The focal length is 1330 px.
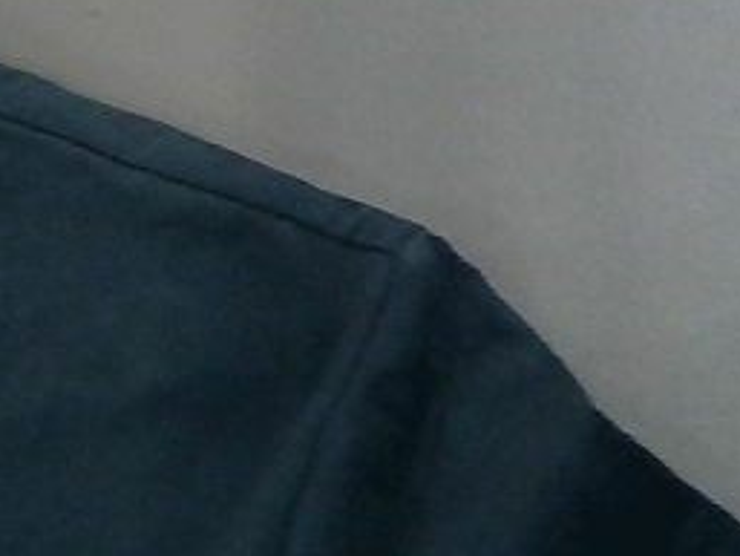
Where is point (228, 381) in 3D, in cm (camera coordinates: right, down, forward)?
(-3.0, 2.2, 29.1)

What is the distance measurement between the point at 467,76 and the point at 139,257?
86mm

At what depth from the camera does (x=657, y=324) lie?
27.3 centimetres

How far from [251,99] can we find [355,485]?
0.102 metres

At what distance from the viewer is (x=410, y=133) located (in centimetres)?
30.6

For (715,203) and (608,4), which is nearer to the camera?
(715,203)

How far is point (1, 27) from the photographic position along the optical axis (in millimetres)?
350

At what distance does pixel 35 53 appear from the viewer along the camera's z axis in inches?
13.56

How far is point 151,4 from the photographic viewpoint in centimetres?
34.0

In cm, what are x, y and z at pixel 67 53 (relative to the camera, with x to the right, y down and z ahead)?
(-7.6, -5.7, 34.2)

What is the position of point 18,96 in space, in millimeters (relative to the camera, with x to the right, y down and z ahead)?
(-85, -44, 329)

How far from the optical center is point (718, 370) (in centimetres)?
26.6

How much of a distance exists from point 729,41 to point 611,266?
60mm

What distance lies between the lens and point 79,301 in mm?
309

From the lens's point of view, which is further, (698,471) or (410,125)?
(410,125)

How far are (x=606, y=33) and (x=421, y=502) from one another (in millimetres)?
116

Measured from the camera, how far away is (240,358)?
11.51 inches

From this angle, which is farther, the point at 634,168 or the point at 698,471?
the point at 634,168

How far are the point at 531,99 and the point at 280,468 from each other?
99 mm

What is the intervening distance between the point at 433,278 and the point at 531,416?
0.119 feet

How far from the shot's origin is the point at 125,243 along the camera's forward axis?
0.310 metres
